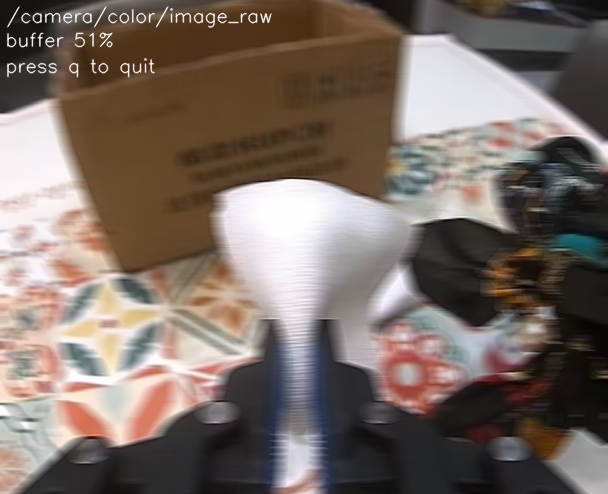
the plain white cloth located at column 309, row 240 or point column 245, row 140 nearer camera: plain white cloth located at column 309, row 240
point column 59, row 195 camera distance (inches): 14.6
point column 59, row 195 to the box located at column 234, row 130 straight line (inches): 9.4
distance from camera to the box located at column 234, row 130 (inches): 9.9
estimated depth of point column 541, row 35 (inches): 83.8
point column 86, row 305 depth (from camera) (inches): 11.2
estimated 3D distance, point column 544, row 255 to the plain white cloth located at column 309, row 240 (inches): 4.1
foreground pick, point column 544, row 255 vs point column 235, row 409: point column 235, row 409
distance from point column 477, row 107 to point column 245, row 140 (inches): 14.5
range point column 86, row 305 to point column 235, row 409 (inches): 9.9
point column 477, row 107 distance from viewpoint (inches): 19.3
